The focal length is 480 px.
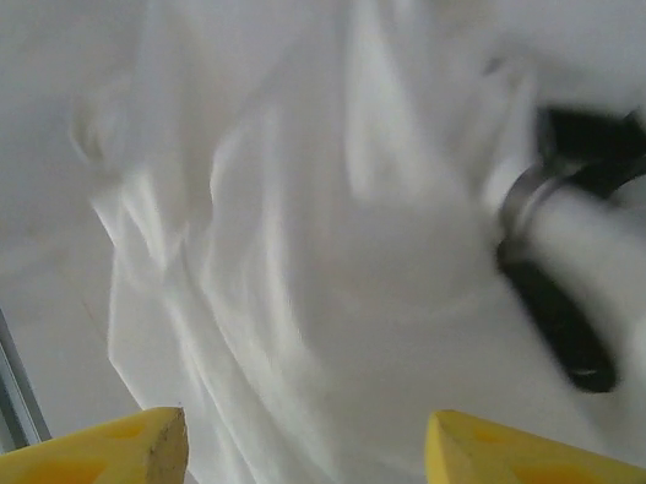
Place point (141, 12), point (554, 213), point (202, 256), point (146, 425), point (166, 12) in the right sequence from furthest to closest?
point (141, 12) → point (166, 12) → point (202, 256) → point (554, 213) → point (146, 425)

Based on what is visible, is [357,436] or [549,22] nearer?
[357,436]

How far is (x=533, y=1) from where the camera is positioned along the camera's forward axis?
0.201 meters

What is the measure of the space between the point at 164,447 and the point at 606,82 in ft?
0.653

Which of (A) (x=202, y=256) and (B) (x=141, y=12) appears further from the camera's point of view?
(B) (x=141, y=12)

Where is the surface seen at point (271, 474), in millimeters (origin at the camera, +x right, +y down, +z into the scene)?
(-14, 65, 131)

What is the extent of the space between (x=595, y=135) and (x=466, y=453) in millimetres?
128

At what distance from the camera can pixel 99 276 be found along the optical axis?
246 mm

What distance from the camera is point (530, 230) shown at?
12.7cm

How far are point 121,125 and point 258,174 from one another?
0.469ft

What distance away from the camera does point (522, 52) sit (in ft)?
0.654

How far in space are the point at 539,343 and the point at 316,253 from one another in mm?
66

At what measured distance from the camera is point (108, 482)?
0.204 ft

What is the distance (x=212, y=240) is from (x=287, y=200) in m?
0.027

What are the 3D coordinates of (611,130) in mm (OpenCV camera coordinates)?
(92, -36, 159)

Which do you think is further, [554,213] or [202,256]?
[202,256]

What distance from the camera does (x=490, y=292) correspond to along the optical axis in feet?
0.446

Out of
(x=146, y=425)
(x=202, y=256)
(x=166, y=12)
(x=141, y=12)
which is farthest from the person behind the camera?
(x=141, y=12)

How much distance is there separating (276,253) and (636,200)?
135mm

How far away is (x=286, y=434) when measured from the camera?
12.9 centimetres

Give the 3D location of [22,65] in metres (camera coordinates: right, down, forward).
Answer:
(-0.180, -0.106, 0.282)

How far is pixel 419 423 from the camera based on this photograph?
129mm

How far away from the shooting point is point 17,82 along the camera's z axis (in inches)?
11.05
